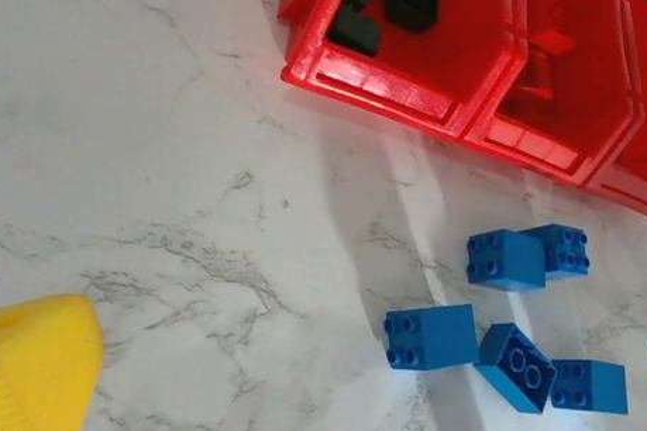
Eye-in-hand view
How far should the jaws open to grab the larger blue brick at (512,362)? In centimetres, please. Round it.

5 cm

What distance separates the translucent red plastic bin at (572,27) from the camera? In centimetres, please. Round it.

41 cm

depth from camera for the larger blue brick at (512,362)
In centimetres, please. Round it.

34 cm

